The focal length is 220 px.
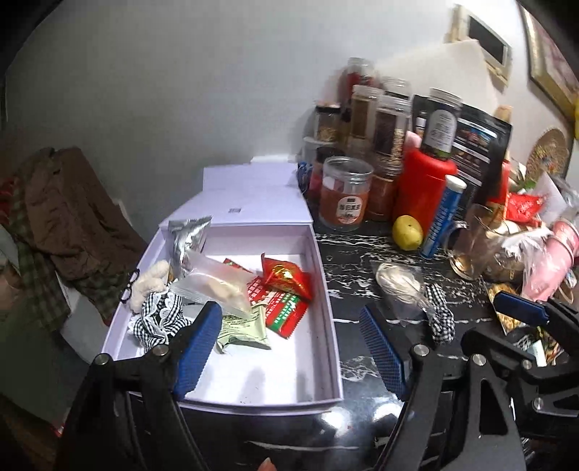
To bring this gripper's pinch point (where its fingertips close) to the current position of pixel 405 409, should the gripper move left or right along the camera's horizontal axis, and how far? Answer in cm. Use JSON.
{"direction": "right", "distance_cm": 3.5}

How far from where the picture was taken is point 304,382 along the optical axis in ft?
0.627

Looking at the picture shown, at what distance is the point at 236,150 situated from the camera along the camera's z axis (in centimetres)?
53.4

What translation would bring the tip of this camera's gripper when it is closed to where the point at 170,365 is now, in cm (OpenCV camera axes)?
(-4.3, 0.9, -6.6)

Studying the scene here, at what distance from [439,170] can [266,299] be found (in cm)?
32.4

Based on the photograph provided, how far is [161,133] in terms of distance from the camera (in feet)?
1.638

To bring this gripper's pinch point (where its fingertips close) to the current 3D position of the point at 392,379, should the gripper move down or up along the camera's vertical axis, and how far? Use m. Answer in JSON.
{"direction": "down", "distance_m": 0.017}

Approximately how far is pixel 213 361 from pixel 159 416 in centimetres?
18.3

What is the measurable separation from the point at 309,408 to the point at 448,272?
12.40 inches

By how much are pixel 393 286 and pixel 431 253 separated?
12.6 cm

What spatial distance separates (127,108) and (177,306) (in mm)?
642

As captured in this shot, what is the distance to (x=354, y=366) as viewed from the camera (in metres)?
0.206

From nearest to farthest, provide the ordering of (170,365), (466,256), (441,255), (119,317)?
(170,365) < (119,317) < (466,256) < (441,255)

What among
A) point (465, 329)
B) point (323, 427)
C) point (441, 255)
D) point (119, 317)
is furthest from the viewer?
point (441, 255)

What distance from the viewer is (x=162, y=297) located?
185 millimetres

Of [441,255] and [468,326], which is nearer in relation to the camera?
[468,326]

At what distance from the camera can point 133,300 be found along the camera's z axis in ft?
0.616

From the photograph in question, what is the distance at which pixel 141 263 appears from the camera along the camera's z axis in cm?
23.3

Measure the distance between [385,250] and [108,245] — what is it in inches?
31.98

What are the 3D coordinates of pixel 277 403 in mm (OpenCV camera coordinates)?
(-11, 150, 173)

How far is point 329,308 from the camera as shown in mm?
198

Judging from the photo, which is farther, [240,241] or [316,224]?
[316,224]

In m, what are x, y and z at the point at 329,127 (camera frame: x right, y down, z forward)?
(0.089, -0.261, 0.439)

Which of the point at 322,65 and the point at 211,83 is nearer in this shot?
the point at 322,65

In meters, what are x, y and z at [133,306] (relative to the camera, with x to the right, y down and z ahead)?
(-0.165, 0.065, 0.189)

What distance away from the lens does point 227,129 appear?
0.496 m

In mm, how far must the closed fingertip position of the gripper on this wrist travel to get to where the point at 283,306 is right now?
124
